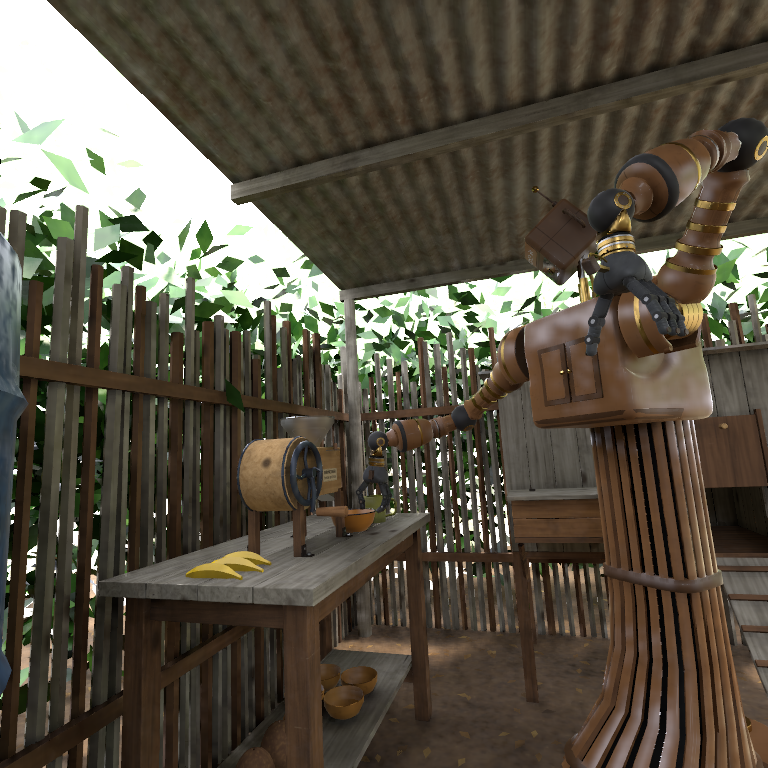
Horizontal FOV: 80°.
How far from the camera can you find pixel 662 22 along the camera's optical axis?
136.5cm

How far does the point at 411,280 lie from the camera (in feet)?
9.607

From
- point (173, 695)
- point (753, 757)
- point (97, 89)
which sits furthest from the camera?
point (97, 89)

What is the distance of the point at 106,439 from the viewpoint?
132.5 centimetres

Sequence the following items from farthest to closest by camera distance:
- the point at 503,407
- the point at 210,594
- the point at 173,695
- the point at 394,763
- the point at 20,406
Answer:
the point at 503,407 → the point at 394,763 → the point at 173,695 → the point at 210,594 → the point at 20,406

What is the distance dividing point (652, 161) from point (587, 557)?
1.647m

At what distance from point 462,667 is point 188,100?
2705 mm

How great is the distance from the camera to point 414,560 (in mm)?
1924

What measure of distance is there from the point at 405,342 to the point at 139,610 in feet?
11.482

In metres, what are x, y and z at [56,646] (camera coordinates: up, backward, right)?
(-0.660, -1.147, -0.823)

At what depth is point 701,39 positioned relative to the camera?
1410 millimetres

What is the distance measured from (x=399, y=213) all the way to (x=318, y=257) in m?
0.597

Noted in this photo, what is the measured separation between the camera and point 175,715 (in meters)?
1.460

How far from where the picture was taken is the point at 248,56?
55.94 inches

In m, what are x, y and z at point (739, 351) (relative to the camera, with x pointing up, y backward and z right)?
(0.132, -1.859, 1.448)

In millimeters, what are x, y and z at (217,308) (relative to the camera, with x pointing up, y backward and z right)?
(427, -2580, -941)

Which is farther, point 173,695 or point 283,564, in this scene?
point 173,695

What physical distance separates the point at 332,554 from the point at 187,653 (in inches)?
27.92

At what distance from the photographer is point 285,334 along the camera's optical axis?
7.905 feet

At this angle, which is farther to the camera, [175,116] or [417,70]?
[175,116]

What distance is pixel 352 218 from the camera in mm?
2277

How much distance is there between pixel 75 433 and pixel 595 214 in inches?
53.72

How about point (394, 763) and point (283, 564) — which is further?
point (394, 763)
